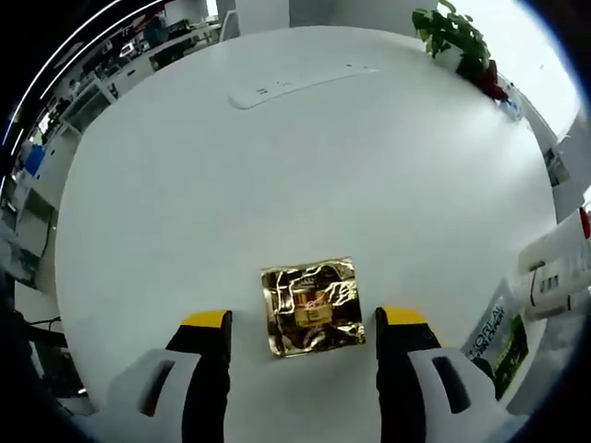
Along the camera's viewing axis, the white table at (277, 167) is 7 inches out.
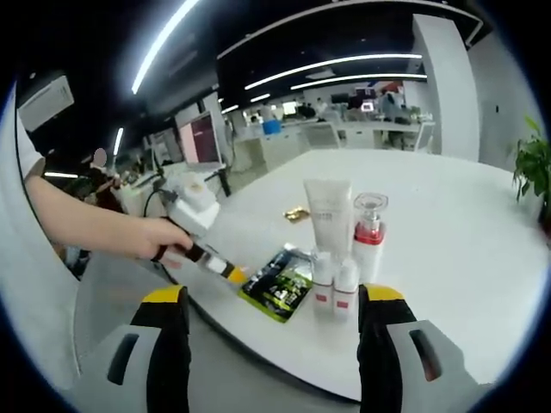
Along the camera's viewing axis, the white tube at (328, 215) is 9 inches out.
